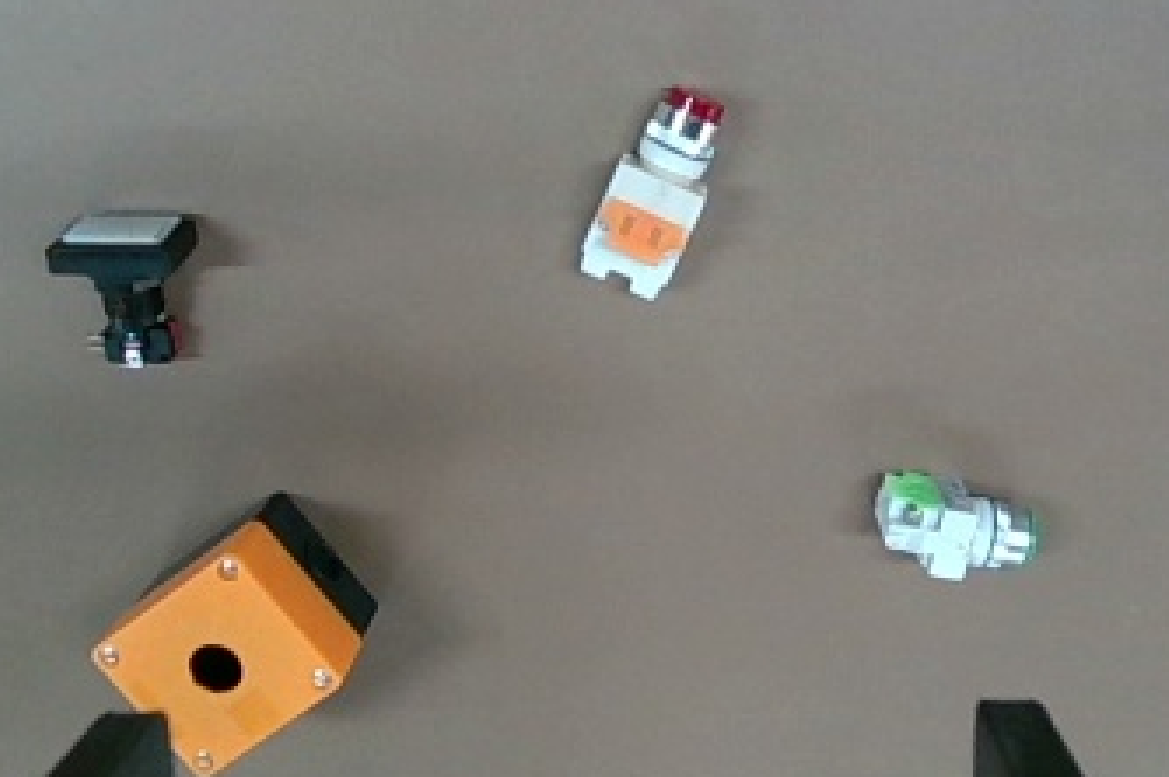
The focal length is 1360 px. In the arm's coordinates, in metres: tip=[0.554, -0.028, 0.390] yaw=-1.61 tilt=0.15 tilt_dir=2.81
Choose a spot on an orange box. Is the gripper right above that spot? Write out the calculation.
Orange box: pixel (243, 638)
Going straight down, the gripper lands at: (682, 166)
Error right in the picture ≈ -0.173 m
Error up in the picture ≈ -0.174 m
Picture right, in the arm's axes = (cos(yaw), sin(yaw)) = (cos(-1.61), sin(-1.61)) = (-0.039, -0.999)
Picture up, in the arm's axes = (-sin(yaw), cos(yaw)) = (0.999, -0.039)
Move = error right * picture right + error up * picture up = -0.173 * (-0.039, -0.999) + (-0.174) * (0.999, -0.039) = (-0.167, 0.180) m
Target = tip + move = (0.554, -0.028) + (-0.167, 0.180) = (0.387, 0.152) m
Length of the move = sqrt((-0.167)^2 + 0.180^2) = 0.246 m
Lined up (within 0.02 m)? 0.246 >= 0.02, so no
